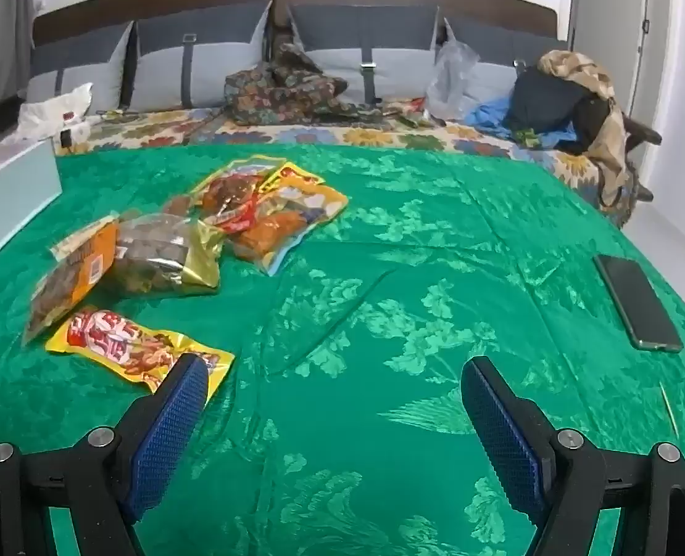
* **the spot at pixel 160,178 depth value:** 54.0 centimetres
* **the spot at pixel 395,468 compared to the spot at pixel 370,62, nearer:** The spot at pixel 395,468
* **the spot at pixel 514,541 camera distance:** 16.4 centimetres
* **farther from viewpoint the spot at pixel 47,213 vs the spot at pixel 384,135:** The spot at pixel 384,135
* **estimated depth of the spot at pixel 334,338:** 29.5 centimetres
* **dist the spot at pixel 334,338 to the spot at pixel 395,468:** 11.7 centimetres
